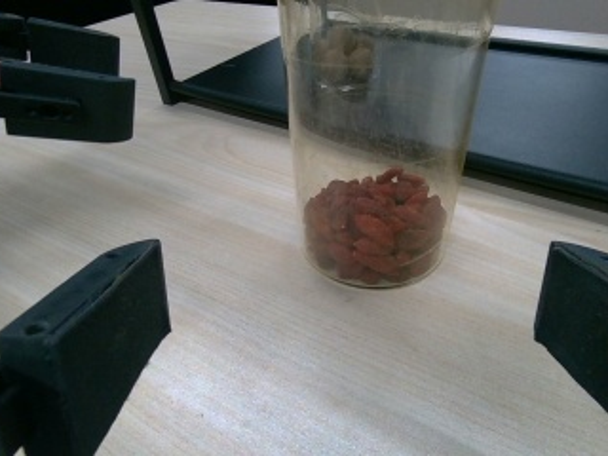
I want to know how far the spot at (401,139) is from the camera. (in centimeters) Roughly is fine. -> Around 13 cm
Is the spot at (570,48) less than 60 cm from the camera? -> Yes
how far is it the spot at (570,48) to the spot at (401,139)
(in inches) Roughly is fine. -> Around 11 in
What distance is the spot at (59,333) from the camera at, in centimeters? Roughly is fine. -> Around 6 cm
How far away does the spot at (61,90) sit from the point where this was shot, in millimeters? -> Around 141 mm
